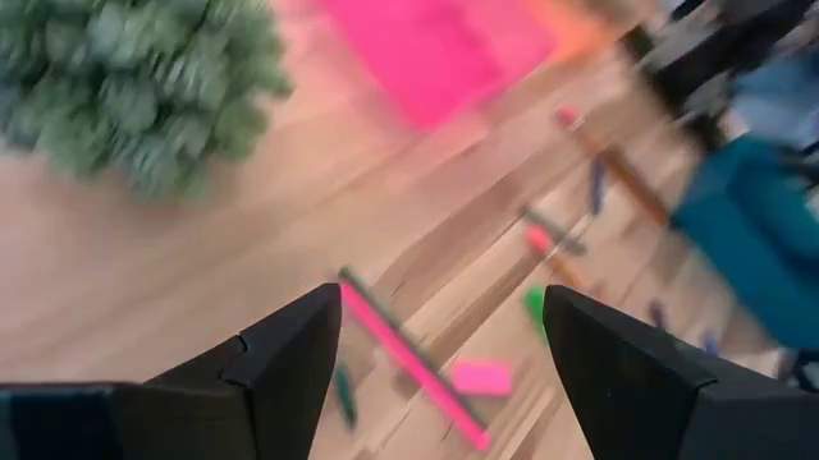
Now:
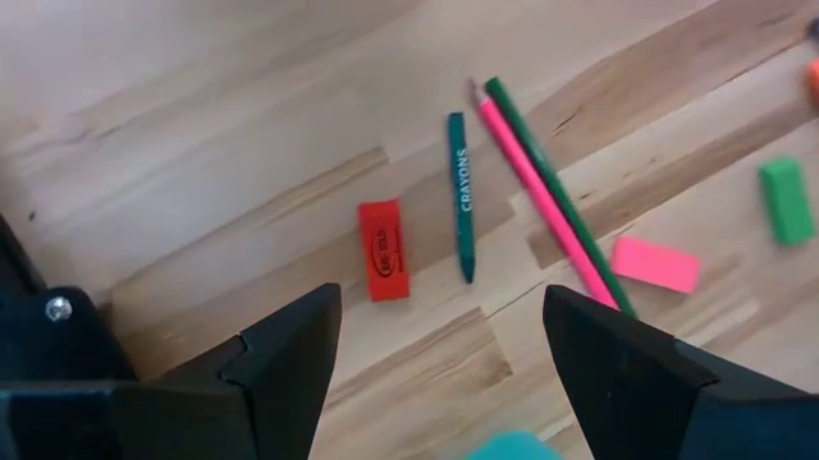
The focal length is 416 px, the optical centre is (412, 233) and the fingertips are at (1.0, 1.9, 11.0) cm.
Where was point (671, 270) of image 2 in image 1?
[493, 379]
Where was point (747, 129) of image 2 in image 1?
[510, 273]
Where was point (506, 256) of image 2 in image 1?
[377, 398]
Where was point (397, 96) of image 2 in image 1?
[277, 288]
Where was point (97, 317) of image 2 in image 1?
out of view
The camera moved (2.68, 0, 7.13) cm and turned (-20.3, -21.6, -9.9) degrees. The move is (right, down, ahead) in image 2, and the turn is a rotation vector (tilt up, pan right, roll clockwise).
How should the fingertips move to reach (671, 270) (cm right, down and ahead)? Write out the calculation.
Same point in image 1: (493, 379)
Lens distortion: small, but the shift is too small to rely on once the turn is undone
Estimated depth ~ 23.7 cm
Right of the camera = (x - centre x) * depth / focal length = (671 - 412) * 23.7 / 416 = 14.8 cm
Down from the camera = (y - centre y) * depth / focal length = (270 - 233) * 23.7 / 416 = 2.1 cm
Offset = (right, down, depth) - fingertips = (14.8, 2.1, 23.7) - (1.0, 1.9, 11.0) = (13.8, 0.2, 12.7) cm
Between the fingers? no
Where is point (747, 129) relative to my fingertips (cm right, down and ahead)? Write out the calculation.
Same point in image 1: (510, 273)
Lens distortion: small, but the shift is too small to rely on once the turn is undone
Estimated depth ~ 24.3 cm
Right of the camera ~ 19.9 cm
Down from the camera ~ -6.2 cm
Offset = (right, down, depth) - fingertips = (19.9, -6.2, 24.3) - (1.0, 1.9, 11.0) = (18.9, -8.1, 13.3) cm
Between the fingers? no
